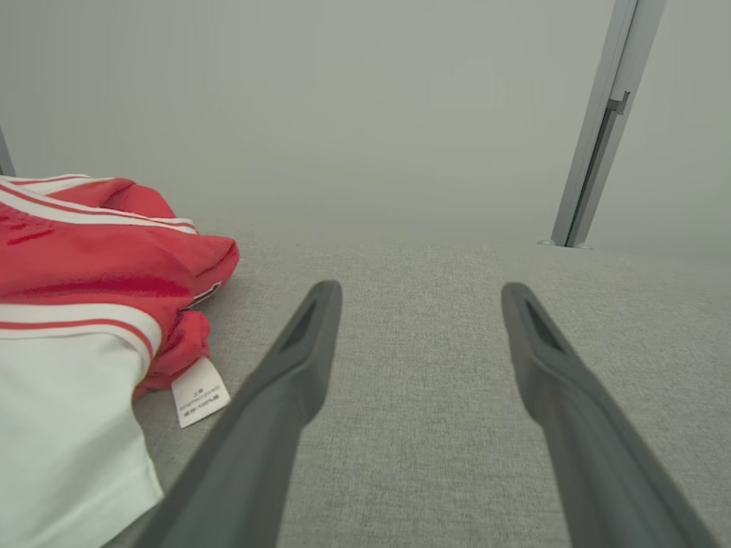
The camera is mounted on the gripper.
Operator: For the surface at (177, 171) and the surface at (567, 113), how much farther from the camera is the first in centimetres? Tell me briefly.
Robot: 17 centimetres.
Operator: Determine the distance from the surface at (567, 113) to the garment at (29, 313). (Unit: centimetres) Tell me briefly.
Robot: I'd say 67 centimetres.
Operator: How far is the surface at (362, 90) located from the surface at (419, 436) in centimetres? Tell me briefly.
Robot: Estimated: 58 centimetres.
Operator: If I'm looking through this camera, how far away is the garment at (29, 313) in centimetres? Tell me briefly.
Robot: Roughly 21 centimetres from the viewpoint.
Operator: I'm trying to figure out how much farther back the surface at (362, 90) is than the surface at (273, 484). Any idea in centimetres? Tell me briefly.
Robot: 59 centimetres more distance.
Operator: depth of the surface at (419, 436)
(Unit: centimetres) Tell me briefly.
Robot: That's 22 centimetres.
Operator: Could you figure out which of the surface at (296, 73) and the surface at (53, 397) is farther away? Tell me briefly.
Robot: That would be the surface at (296, 73).
